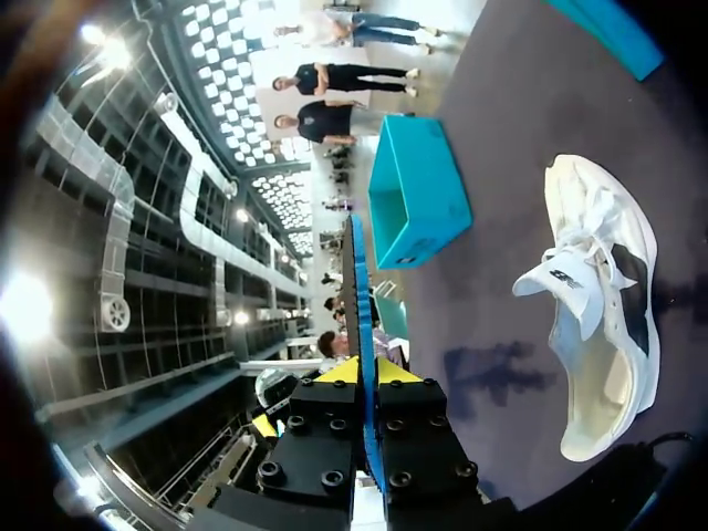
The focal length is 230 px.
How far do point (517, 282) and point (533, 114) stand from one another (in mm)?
279

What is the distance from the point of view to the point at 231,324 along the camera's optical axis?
5866 mm

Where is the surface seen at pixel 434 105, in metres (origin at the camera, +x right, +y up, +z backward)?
(0.649, 1.663, -1.827)

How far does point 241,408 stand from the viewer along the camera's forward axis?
17.861 feet

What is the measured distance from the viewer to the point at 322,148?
21.510 ft

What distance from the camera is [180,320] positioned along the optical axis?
3983 mm

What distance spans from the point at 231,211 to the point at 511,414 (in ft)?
23.97

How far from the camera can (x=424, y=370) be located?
0.77m

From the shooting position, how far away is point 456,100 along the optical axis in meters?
0.38

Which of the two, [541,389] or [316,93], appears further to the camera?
[316,93]

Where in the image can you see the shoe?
[594, 321]

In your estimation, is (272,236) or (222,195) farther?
(272,236)

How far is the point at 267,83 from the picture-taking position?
3248mm

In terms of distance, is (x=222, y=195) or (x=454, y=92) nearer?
(x=454, y=92)

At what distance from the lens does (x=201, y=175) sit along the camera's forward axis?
4253 mm

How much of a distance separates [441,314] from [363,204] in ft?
16.82

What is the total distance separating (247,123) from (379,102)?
3.38 meters

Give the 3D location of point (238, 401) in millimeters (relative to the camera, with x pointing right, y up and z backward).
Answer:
(-3923, -3868, -5397)

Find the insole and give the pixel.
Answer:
(352, 278)
